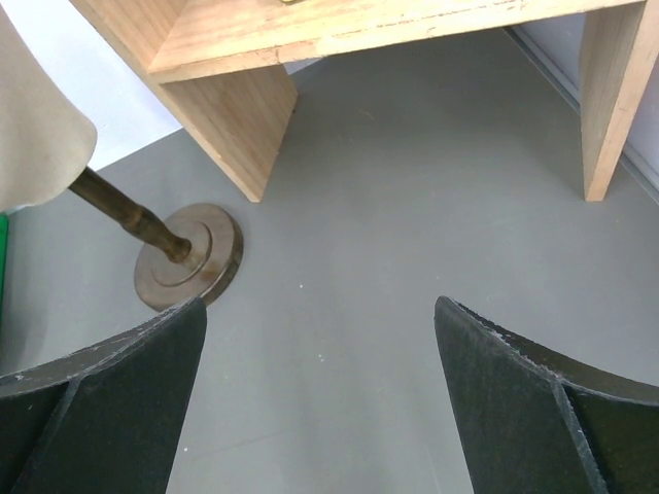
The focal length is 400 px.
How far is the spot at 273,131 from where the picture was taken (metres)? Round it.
0.56 metres

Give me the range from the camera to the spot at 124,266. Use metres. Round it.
0.58 metres

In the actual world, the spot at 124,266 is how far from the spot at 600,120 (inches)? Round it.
23 inches

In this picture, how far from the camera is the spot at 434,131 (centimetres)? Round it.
49 centimetres

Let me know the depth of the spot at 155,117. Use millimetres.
663 millimetres

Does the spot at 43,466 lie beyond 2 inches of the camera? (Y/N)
Y

